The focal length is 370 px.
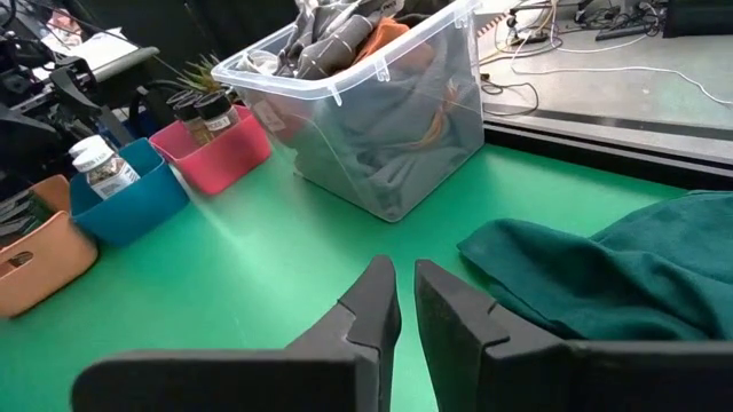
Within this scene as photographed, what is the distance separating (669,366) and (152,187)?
1.803 feet

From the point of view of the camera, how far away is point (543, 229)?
234 millimetres

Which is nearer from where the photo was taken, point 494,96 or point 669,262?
point 669,262

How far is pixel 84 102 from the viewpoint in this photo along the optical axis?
0.491 metres

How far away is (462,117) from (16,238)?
563mm

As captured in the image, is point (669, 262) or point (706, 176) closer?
point (669, 262)

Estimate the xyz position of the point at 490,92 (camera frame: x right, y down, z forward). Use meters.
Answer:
(0.775, -0.752, 2.389)

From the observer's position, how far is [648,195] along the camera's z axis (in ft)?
0.908

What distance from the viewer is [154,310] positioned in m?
0.369

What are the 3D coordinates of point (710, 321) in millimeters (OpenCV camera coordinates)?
(151, 50, 163)

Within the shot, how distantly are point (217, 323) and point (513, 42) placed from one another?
3.153 metres

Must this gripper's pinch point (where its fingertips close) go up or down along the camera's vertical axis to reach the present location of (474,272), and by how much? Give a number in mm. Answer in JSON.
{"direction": "down", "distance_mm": 30}

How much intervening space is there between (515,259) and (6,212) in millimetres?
648

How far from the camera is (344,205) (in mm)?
396

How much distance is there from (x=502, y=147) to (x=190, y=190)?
443 mm

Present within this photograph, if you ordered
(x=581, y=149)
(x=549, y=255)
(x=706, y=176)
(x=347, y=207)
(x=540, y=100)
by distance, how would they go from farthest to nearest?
(x=540, y=100) > (x=347, y=207) > (x=581, y=149) > (x=706, y=176) > (x=549, y=255)

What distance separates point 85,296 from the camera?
1.409ft

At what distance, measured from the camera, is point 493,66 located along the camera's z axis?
2.657 metres

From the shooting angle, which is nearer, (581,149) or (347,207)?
(581,149)

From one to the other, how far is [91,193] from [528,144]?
63.6 centimetres

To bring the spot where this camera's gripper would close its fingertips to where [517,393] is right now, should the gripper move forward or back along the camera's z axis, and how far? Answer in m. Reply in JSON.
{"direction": "back", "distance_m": 0.058}

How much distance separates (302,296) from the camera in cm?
31.7

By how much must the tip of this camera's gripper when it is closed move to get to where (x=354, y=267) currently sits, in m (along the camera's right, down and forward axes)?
(-0.024, 0.032, 0.213)

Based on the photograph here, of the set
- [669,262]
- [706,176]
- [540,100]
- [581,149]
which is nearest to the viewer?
[669,262]

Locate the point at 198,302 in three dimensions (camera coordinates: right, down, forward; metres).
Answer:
(-0.165, 0.090, 0.355)

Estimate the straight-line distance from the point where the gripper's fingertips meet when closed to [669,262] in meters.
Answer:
0.153

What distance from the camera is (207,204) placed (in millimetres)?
505
